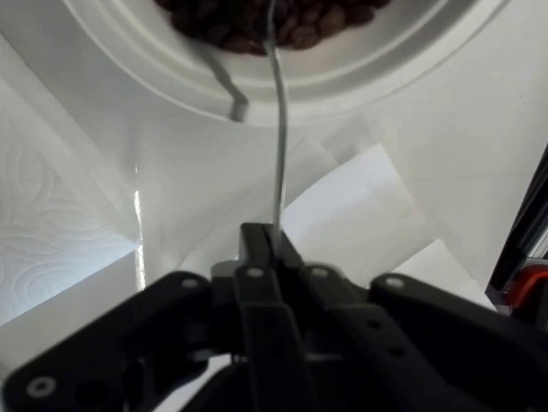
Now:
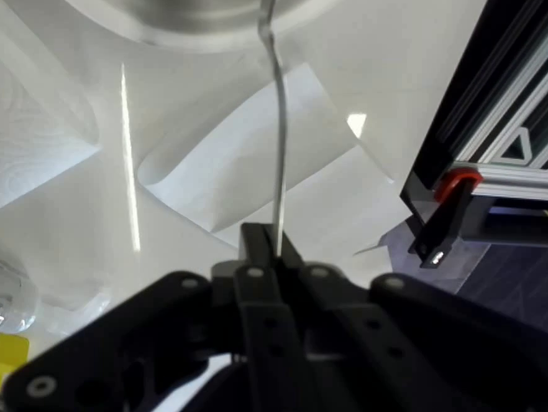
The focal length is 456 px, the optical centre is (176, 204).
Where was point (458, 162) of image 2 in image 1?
[531, 258]
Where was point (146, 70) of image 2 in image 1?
[194, 156]
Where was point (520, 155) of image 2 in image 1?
out of view
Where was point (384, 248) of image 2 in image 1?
hidden
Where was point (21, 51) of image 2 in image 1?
[55, 134]
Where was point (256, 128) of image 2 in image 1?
[319, 220]
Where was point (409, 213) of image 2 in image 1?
hidden
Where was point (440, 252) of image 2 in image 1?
hidden
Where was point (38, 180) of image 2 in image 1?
[62, 284]
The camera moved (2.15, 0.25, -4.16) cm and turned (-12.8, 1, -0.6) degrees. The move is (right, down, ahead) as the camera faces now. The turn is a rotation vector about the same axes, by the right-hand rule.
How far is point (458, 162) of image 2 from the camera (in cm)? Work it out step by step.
Same point in image 1: (531, 258)
Lens distortion: small
Without the rotation = (531, 258) rotated by (12.8, -1, 0.6) degrees = (518, 159)
Shift in x = 518 - 458 = 60 px
Pixels from centre = 518 - 176 = 342 px
Depth = (focal length * move right - pixels from centre * move ahead) / shift = (456 * 2.15 - 342 * (-4.16)) / 60 = (980.4 - (-1422.72)) / 60 = 2403.12 / 60 = 40.1 cm
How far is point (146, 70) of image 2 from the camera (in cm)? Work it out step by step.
Same point in image 1: (194, 156)
Lens distortion: small
Without the rotation = (194, 156) rotated by (12.8, -1, 0.6) degrees = (188, 49)
Shift in x = 188 - 146 = 42 px
Pixels from centre = 188 - 176 = 12 px
Depth = (focal length * move right - pixels from centre * move ahead) / shift = (456 * 2.15 - 12 * (-4.16)) / 42 = (980.4 - (-49.92)) / 42 = 1030.32 / 42 = 24.5 cm
